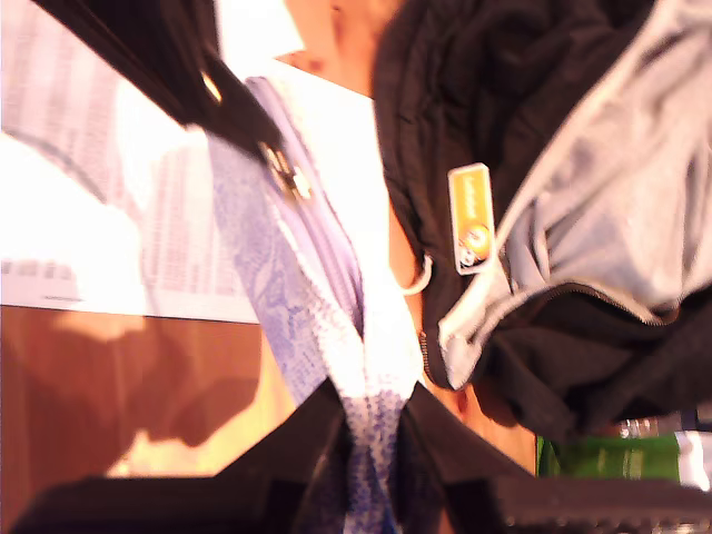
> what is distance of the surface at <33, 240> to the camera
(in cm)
29.1 cm
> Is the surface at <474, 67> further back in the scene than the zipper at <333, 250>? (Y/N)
Y
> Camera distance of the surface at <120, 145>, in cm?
32.8 cm
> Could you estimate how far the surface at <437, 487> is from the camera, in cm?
7.6 cm
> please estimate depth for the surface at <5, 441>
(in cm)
26.5 cm
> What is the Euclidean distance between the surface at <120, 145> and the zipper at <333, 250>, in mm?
262 mm
